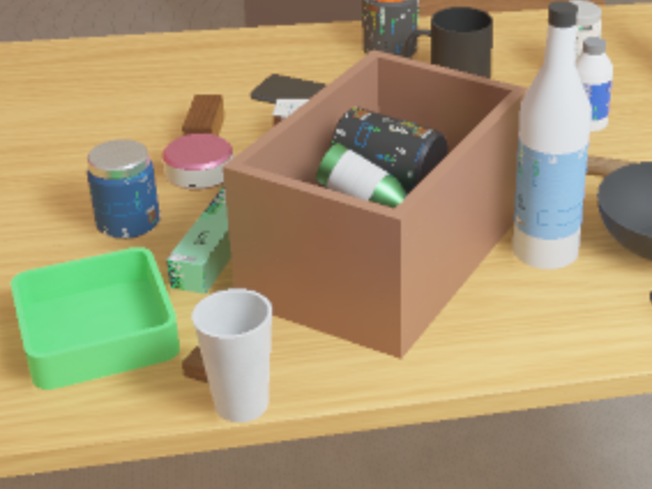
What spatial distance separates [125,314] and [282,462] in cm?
100.4

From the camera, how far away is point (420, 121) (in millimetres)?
1421

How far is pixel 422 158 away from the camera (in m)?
1.264

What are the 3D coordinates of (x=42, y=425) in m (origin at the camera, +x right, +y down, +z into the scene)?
(-0.261, 0.168, 1.174)

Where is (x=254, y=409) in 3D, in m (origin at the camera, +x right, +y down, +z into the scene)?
(-0.066, 0.154, 1.156)

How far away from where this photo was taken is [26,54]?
5.979 ft

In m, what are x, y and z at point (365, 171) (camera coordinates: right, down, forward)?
(0.041, -0.075, 1.255)

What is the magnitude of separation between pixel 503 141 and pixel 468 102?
85 millimetres

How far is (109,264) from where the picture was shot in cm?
132.8

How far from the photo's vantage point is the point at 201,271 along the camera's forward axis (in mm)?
1310

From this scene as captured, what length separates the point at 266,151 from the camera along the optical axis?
1.252m

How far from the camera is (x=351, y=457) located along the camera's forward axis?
7.352 ft

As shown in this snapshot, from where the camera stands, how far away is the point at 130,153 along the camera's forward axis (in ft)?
4.558

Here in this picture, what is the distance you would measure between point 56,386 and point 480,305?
43.4 centimetres

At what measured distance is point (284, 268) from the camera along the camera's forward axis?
124.5 centimetres
